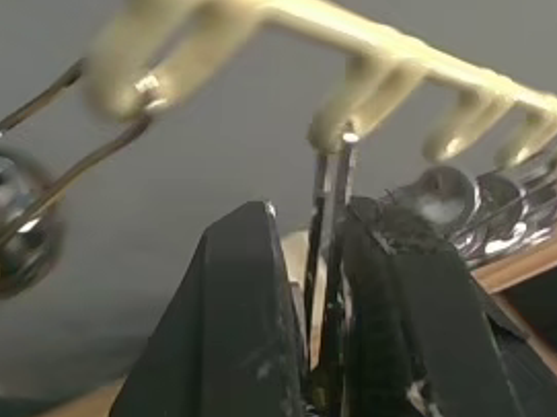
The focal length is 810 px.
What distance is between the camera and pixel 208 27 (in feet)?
0.27

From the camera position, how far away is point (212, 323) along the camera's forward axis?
7.2cm

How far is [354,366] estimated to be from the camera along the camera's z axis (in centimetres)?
7.9

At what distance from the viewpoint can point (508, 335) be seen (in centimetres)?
7.4

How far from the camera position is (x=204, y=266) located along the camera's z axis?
0.08m

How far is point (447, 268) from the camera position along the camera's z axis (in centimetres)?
7.9

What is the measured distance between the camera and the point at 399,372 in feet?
0.22

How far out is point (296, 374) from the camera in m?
0.07

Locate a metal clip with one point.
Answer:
(321, 204)
